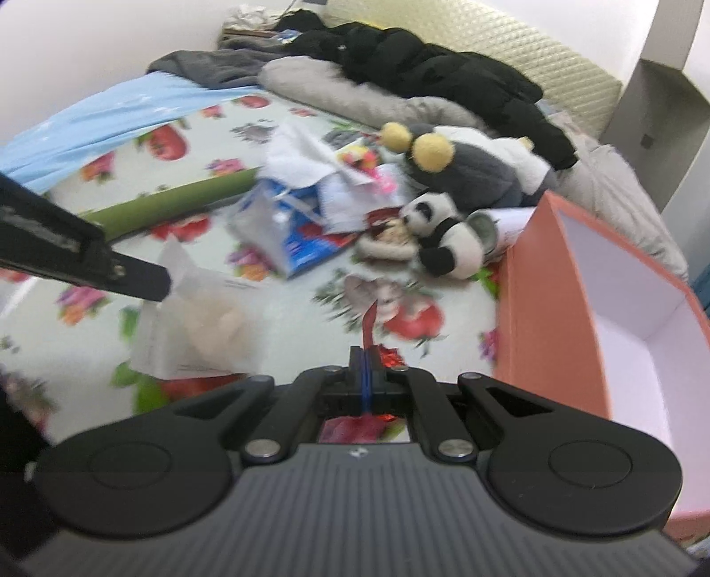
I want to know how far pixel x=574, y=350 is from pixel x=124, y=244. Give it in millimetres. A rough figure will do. 387
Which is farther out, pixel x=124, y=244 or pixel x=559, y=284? pixel x=124, y=244
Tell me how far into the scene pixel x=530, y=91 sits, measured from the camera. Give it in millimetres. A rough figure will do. 781
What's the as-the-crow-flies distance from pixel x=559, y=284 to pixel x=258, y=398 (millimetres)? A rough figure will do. 238
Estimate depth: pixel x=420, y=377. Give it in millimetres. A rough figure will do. 95
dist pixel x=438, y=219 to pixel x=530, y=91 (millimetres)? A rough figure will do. 776
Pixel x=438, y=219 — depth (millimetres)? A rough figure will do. 350
